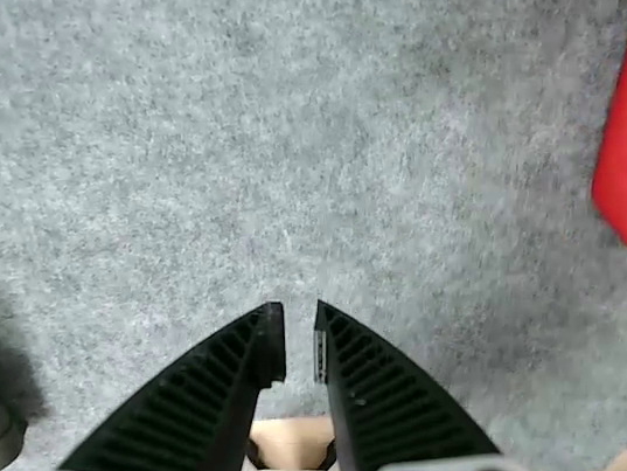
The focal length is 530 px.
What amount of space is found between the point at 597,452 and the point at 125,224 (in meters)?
0.246

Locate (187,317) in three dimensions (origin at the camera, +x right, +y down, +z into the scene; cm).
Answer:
(-5.4, 3.5, 22.4)

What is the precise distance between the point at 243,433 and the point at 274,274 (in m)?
0.111

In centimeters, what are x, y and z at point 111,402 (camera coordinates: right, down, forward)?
(-9.5, 7.8, 24.8)

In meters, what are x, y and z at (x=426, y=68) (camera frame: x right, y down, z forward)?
(0.038, -0.056, 0.179)

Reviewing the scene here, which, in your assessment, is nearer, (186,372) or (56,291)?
(186,372)

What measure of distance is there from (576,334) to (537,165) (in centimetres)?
8.3

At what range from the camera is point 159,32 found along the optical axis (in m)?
0.172

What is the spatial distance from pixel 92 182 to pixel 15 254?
48mm

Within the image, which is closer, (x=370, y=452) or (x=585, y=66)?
(x=370, y=452)

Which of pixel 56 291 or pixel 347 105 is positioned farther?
pixel 56 291

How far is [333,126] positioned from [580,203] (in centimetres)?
9.9

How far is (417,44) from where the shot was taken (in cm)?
17.5

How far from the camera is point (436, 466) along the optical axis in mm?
77

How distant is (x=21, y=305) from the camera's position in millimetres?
223

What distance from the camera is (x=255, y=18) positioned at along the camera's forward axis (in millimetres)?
171

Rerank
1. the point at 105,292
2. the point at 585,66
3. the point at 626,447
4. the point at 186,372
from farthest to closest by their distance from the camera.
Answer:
the point at 626,447, the point at 105,292, the point at 585,66, the point at 186,372

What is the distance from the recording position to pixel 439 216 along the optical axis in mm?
205

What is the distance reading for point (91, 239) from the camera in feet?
0.680

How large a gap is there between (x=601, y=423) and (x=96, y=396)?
0.238m

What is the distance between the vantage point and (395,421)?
9.1 cm

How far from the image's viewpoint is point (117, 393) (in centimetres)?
24.5

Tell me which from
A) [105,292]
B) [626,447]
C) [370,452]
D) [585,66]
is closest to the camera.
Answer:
[370,452]
